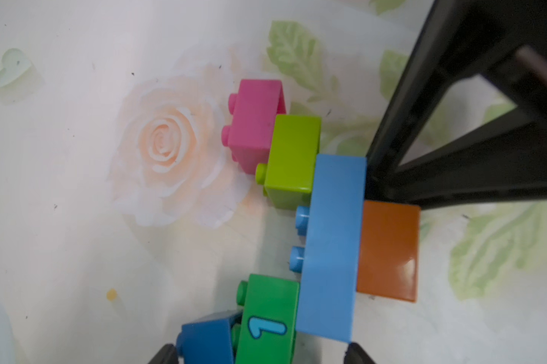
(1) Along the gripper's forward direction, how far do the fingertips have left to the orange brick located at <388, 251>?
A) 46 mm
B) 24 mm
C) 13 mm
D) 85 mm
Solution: C) 13 mm
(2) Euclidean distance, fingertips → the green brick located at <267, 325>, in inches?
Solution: 0.5 in.
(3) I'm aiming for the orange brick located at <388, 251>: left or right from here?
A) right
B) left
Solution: A) right
